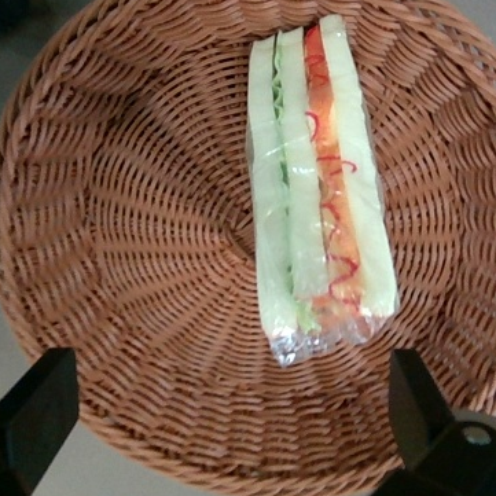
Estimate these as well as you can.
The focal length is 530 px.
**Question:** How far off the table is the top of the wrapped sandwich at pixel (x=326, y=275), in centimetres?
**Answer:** approximately 13.3 centimetres

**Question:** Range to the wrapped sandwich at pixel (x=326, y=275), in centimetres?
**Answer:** approximately 19.0 centimetres

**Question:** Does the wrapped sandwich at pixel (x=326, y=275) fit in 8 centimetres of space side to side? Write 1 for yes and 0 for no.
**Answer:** 1

